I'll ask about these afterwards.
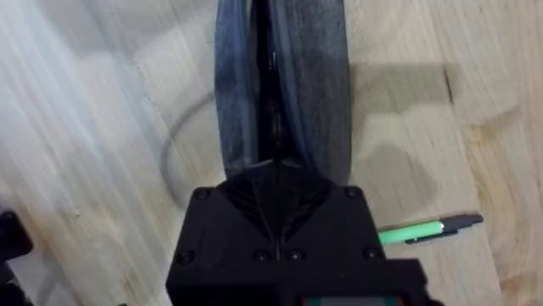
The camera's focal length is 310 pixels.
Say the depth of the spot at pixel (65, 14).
About 252 millimeters
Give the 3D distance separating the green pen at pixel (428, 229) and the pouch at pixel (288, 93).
About 178 millimeters
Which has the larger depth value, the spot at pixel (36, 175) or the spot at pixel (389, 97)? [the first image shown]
The spot at pixel (36, 175)
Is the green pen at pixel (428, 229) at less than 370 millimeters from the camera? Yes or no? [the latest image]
Yes
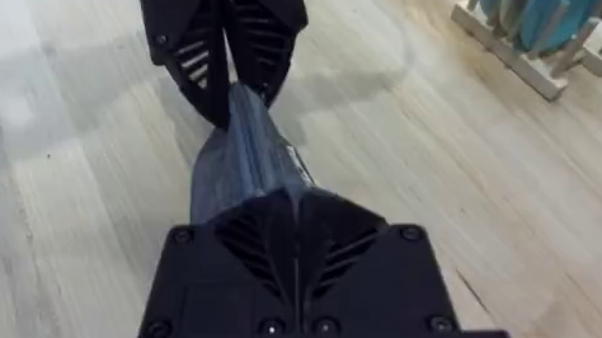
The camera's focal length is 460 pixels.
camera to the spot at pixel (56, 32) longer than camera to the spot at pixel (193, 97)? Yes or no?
Yes
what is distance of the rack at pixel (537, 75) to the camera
About 398 millimeters
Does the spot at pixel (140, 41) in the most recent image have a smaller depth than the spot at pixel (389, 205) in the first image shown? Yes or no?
No
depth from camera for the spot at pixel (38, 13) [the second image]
About 402 millimeters
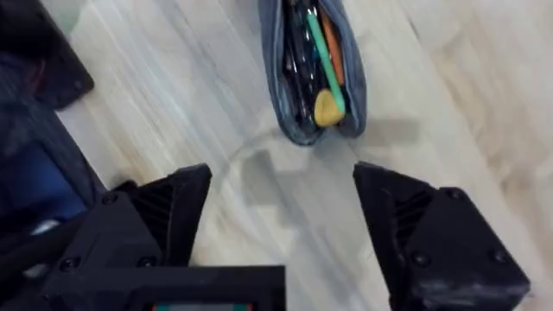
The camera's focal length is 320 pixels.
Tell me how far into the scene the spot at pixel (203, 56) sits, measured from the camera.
About 402 millimeters
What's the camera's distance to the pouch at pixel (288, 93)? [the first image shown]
About 181 millimeters
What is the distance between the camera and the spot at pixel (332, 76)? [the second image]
About 391 millimeters
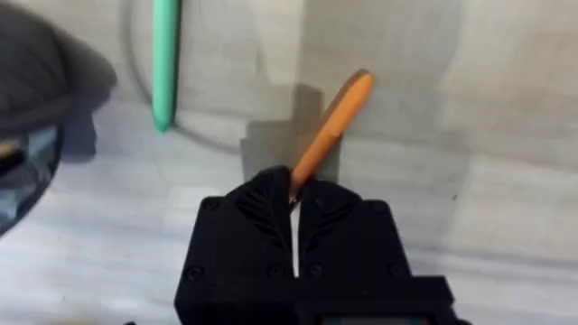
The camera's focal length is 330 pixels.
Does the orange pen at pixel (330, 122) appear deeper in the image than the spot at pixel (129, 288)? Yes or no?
No
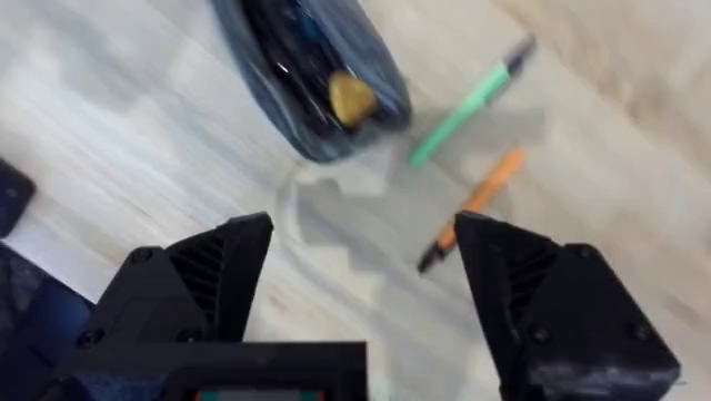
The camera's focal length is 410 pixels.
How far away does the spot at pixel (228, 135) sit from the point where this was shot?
About 367 millimeters
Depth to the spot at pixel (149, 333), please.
About 120 millimeters
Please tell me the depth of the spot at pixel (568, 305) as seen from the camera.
About 108 millimeters
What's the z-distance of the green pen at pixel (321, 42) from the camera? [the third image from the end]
About 350 millimeters
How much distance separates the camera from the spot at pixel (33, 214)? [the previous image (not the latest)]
About 237 millimeters
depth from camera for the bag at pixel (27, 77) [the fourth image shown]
About 136 millimeters
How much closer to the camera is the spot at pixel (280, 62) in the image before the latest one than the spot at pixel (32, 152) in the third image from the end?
1195 millimeters
